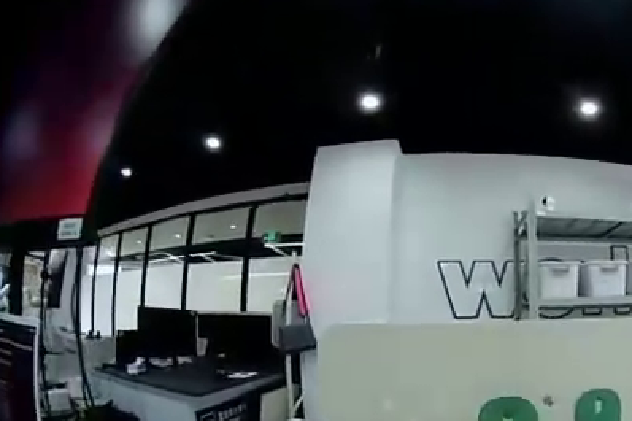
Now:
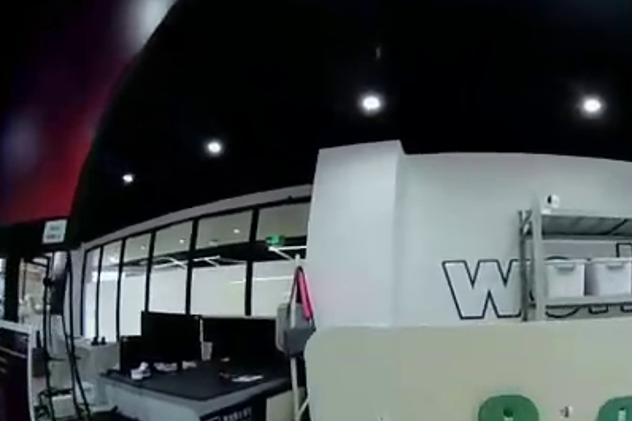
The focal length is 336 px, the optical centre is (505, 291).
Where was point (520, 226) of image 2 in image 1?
[515, 227]
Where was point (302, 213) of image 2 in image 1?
[299, 210]
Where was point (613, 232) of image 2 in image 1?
[608, 235]
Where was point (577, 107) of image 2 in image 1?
[574, 110]
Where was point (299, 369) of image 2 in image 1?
[293, 365]
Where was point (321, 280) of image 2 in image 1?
[317, 277]
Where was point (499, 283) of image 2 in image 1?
[493, 283]
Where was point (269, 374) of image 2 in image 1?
[263, 370]
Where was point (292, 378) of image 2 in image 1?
[287, 375]
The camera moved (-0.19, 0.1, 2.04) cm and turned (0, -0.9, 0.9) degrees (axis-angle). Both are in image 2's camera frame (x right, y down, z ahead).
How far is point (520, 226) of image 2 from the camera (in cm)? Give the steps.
In image 1: (515, 227)
Lens distortion: small
Corrected for the turn = (515, 227) rotated by (0, 0.9, -0.9) degrees = (519, 227)
Shift in x = 519 - 520 = -1 px, too small to triangulate
Depth ~ 263.0 cm
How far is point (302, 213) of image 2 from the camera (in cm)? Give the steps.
In image 1: (299, 210)
Lens distortion: too large to triangulate
Depth ~ 294.4 cm
